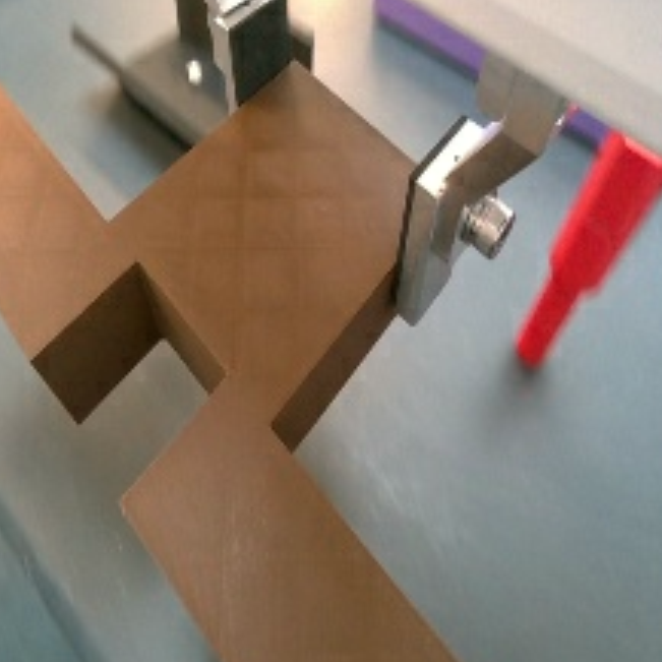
the surface at (x=126, y=300) depth value: 12.6 cm
the surface at (x=398, y=25) distance from lens: 36.8 cm
the surface at (x=401, y=288) camera distance: 13.0 cm
depth of the surface at (x=93, y=273): 11.9 cm
viewer distance to the surface at (x=315, y=154): 14.0 cm
the surface at (x=617, y=532) depth (from camera): 20.8 cm
